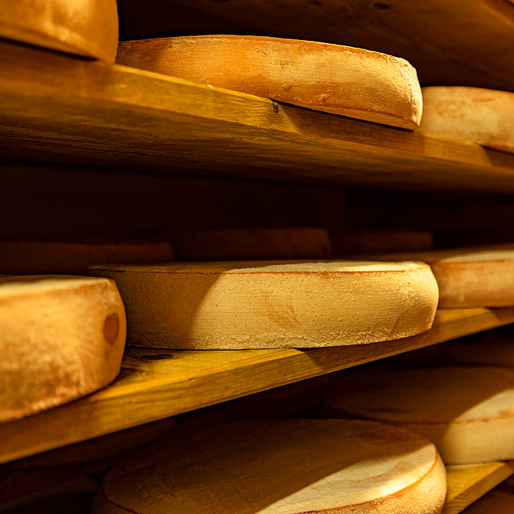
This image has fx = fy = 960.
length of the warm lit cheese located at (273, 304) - 31 centimetres
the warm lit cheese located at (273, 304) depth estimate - 87 centimetres
